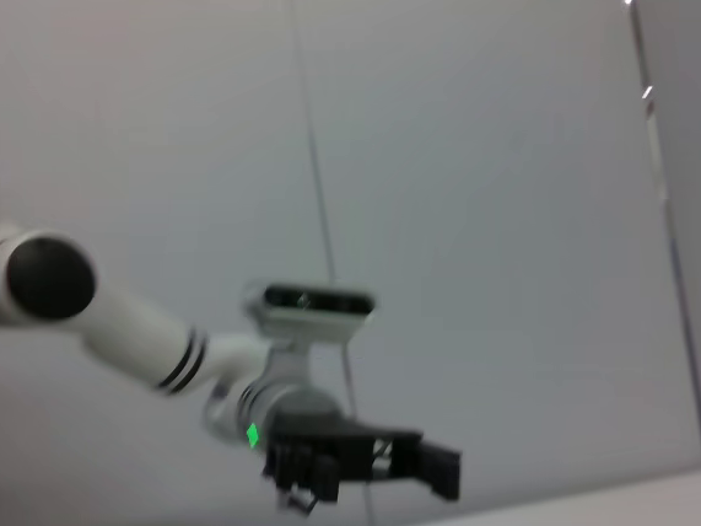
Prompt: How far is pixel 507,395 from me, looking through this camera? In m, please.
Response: 0.870m.

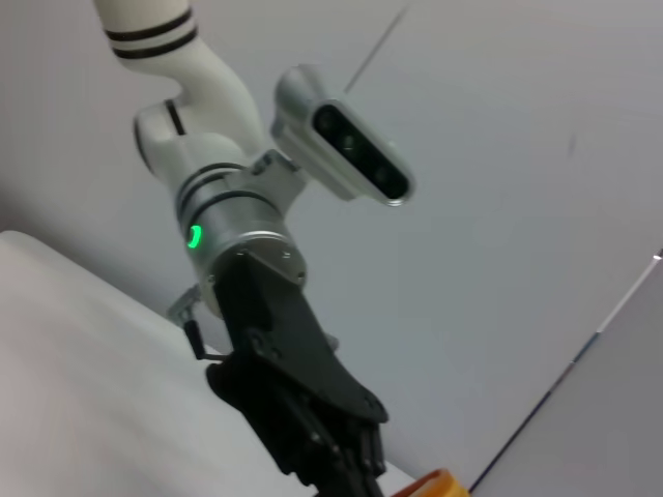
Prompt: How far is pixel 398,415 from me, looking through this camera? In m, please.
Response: 0.769m.

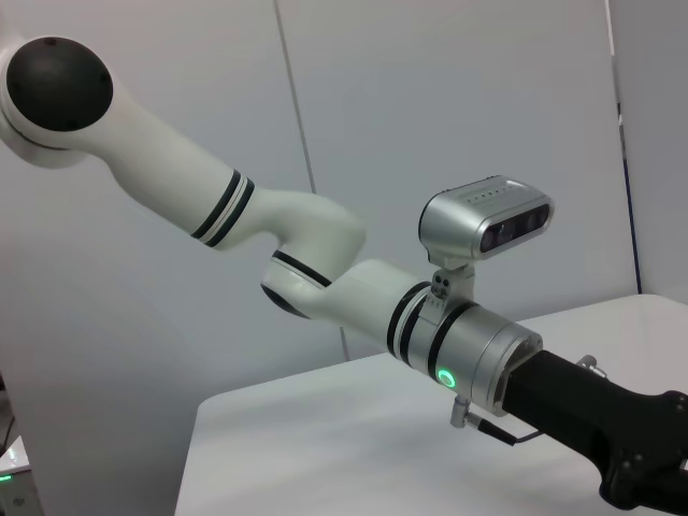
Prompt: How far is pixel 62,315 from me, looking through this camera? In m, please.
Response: 0.798m.

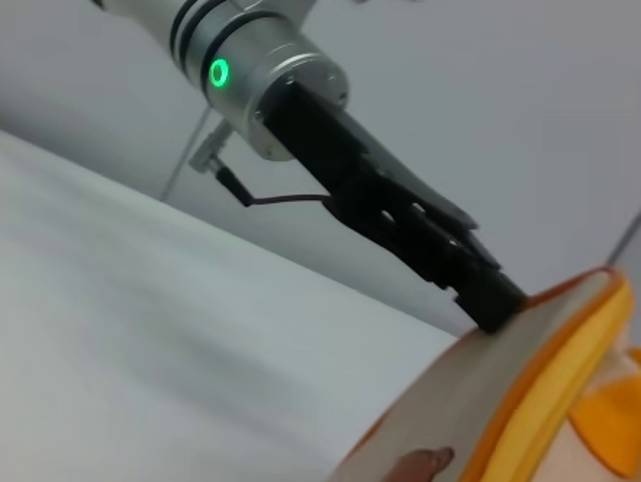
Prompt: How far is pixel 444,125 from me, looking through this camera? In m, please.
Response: 0.801m.

